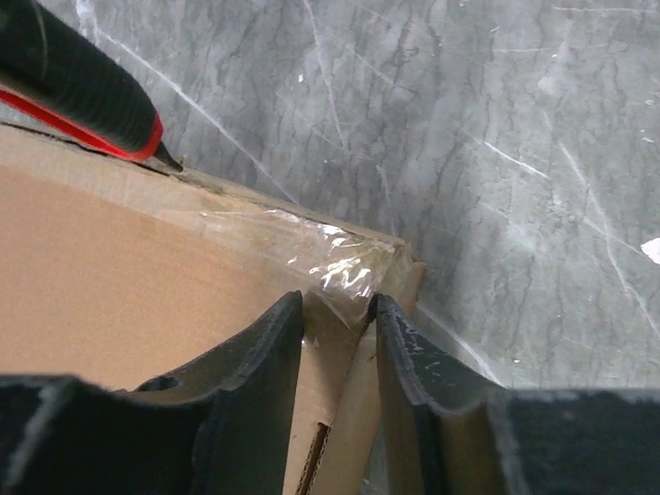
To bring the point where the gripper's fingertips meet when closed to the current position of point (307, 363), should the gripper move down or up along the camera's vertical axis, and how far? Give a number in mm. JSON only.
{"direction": "down", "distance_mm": 21}

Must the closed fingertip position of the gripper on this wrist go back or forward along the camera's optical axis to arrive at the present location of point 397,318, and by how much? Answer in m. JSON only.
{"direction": "back", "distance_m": 0.032}

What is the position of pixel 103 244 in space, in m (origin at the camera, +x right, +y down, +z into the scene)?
(-0.094, -0.001, 0.192)

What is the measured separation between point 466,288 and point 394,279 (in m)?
0.06

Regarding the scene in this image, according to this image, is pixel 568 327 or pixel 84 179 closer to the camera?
pixel 568 327

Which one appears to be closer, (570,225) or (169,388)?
(169,388)

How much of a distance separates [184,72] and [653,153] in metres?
0.24

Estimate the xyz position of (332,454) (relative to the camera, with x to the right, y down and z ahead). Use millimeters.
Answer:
(1, 69, 149)

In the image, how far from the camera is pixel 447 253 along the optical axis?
19.6 centimetres

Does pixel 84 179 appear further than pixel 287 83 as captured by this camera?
No

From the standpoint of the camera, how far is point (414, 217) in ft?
0.67

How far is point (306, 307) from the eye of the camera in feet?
0.51

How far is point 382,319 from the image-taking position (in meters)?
0.12

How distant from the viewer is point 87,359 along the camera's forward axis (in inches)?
7.50

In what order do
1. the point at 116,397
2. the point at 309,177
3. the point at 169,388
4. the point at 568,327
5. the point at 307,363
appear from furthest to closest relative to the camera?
the point at 309,177 > the point at 568,327 > the point at 307,363 > the point at 169,388 > the point at 116,397

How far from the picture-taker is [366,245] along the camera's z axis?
14.9cm

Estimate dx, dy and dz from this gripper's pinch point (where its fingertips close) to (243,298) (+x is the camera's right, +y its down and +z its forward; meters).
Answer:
(-0.035, 0.000, 0.016)

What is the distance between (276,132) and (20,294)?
142 mm

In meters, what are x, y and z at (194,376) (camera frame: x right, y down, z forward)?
(-0.024, 0.023, 0.081)

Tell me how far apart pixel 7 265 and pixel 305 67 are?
171 millimetres

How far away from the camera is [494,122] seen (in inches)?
7.58

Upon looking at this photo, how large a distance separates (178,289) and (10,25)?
0.372ft

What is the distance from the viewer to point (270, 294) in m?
0.16

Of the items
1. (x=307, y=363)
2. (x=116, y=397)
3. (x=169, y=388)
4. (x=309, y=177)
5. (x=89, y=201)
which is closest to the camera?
(x=116, y=397)

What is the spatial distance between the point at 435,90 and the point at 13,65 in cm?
16.8

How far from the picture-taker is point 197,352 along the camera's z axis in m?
0.17

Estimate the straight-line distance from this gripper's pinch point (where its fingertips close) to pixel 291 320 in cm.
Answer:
3.0
